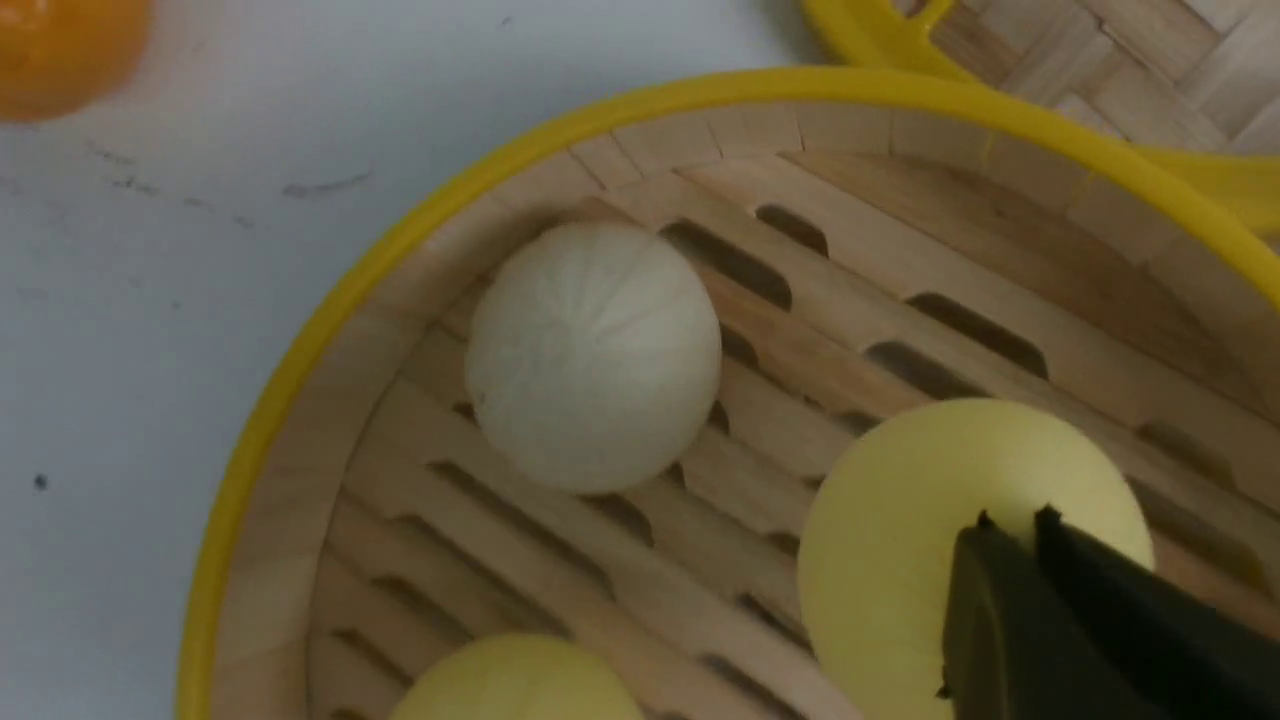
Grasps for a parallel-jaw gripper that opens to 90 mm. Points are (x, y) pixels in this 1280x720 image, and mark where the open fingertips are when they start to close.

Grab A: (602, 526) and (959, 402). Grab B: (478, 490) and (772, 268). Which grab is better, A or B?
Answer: B

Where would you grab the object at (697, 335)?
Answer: [[461, 446], [755, 262]]

